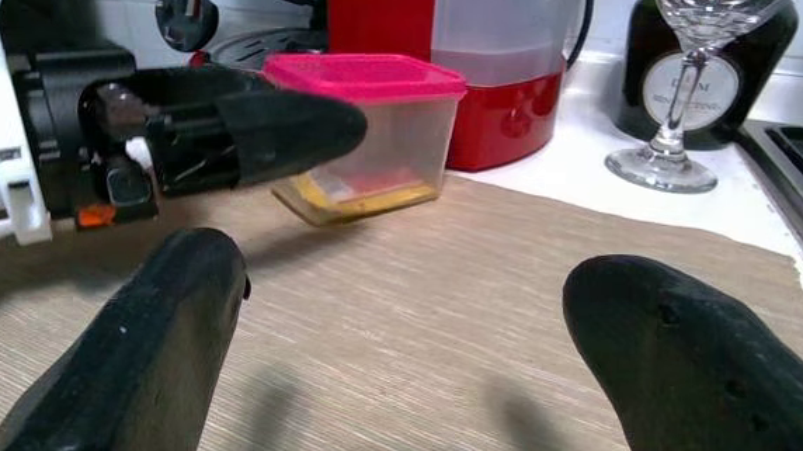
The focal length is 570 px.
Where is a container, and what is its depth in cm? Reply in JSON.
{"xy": [407, 96], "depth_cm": 26.2}
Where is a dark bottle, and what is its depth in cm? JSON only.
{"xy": [734, 77], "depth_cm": 37.6}
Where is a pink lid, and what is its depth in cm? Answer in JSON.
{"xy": [357, 77], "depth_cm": 27.1}
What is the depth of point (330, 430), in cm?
16.7
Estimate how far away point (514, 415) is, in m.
0.17
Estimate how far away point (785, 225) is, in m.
0.31
